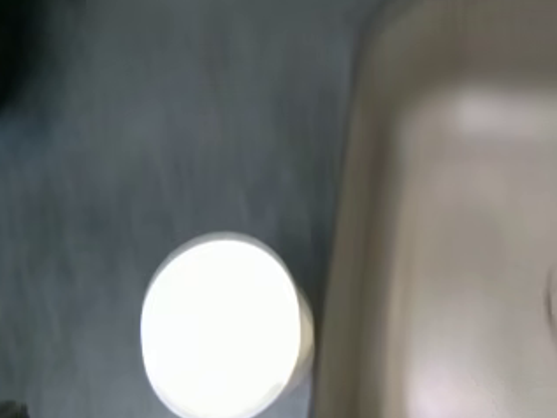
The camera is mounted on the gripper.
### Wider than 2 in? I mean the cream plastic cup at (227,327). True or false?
true

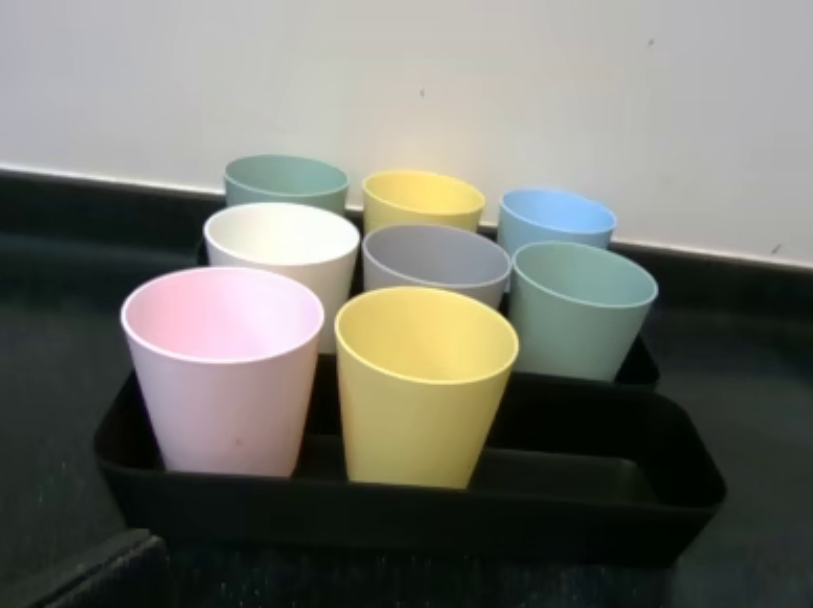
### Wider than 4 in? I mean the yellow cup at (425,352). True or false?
false

